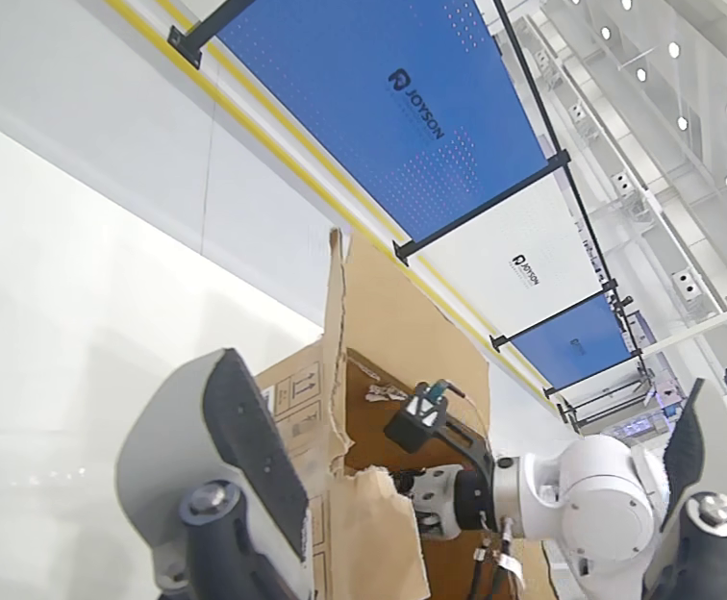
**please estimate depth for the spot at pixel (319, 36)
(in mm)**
2078 millimeters from the camera.

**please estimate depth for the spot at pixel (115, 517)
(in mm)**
364 millimeters from the camera.

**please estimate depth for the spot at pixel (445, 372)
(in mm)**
545 millimeters from the camera.

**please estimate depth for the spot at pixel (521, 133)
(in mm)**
2415 millimeters from the camera.

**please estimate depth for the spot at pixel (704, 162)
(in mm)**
7580 millimeters from the camera.

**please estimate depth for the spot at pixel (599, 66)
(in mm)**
8606 millimeters from the camera.

